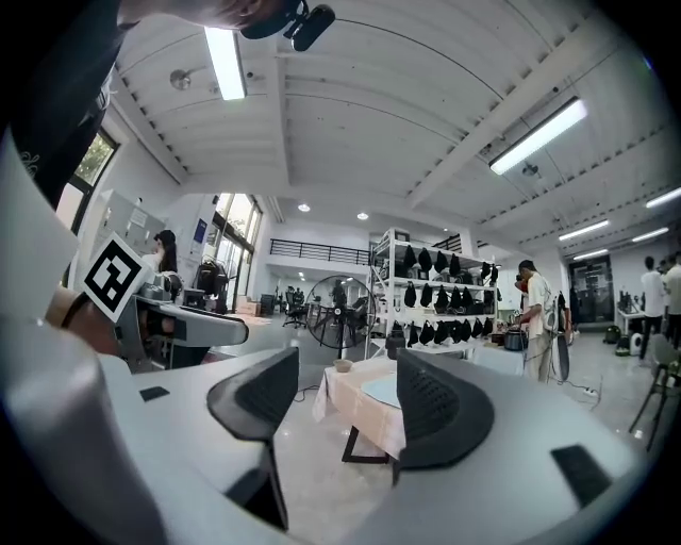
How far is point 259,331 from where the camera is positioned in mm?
3493

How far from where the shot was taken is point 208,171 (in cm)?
187.7

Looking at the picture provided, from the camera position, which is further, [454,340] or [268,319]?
[268,319]

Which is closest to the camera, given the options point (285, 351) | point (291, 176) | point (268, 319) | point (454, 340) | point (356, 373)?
point (285, 351)

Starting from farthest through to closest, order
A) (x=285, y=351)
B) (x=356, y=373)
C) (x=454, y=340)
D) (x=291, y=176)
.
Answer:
(x=291, y=176)
(x=454, y=340)
(x=356, y=373)
(x=285, y=351)

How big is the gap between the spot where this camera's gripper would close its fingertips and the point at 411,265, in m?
1.801

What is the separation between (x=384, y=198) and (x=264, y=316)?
5.209 m

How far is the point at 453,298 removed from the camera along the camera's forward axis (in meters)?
1.757

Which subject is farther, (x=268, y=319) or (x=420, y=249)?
(x=268, y=319)

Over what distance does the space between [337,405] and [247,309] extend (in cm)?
520.8

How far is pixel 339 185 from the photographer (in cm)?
233.2

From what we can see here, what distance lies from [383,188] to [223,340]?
273.8cm

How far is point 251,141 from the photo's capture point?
4.892ft

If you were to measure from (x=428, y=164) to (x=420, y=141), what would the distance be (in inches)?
16.39

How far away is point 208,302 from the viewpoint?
2.833m

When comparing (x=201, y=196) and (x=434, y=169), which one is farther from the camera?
(x=201, y=196)

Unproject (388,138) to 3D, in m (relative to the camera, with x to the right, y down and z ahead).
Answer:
(0.507, -1.479, 1.479)

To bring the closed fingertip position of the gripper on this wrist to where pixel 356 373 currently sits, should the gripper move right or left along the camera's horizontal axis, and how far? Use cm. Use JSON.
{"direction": "right", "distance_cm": 8.5}

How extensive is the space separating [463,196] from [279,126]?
9.351ft

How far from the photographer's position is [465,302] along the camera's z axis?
69.32 inches

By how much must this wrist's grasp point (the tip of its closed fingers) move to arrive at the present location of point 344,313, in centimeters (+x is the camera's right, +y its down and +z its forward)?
(0.9, 42.8, 160.4)

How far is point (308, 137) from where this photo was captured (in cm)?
152.7

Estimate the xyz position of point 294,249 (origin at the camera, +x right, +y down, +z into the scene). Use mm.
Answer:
(-2217, -888, 6907)

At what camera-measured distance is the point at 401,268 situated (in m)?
1.830

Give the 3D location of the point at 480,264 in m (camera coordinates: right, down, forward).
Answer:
(2.207, -0.081, 2.129)

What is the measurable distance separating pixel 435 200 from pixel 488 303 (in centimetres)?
200.8

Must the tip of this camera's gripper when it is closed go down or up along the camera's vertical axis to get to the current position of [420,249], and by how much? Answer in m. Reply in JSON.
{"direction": "up", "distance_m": 0.293}
